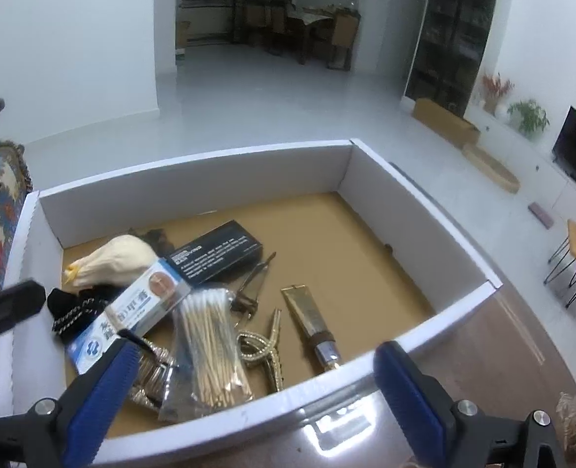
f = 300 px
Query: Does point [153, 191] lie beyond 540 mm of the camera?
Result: No.
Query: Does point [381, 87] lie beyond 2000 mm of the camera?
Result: Yes.
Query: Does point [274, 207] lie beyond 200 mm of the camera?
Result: Yes.
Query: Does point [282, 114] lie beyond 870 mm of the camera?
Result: Yes.
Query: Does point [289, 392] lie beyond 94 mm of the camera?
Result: Yes.
